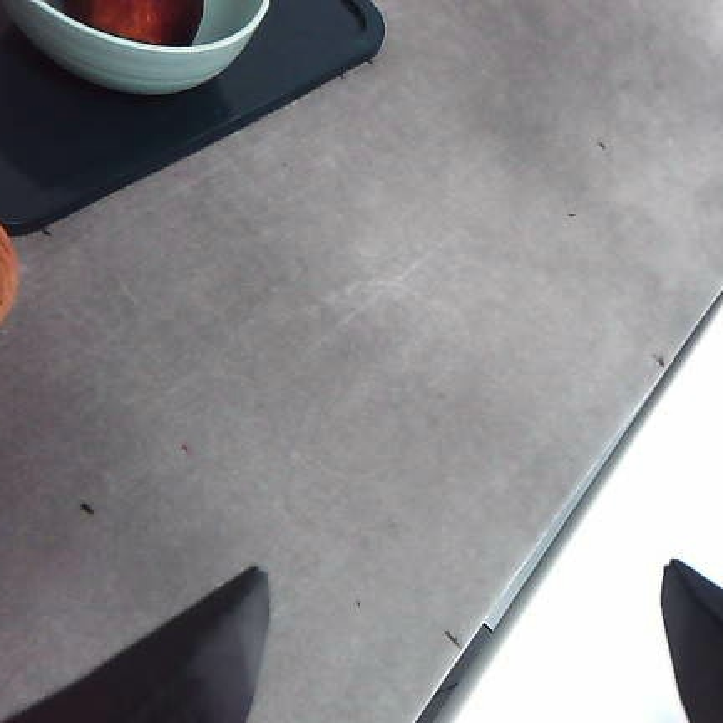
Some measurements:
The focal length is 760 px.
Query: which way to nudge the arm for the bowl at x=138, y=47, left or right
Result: left
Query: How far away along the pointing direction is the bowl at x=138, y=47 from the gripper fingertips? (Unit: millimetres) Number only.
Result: 238
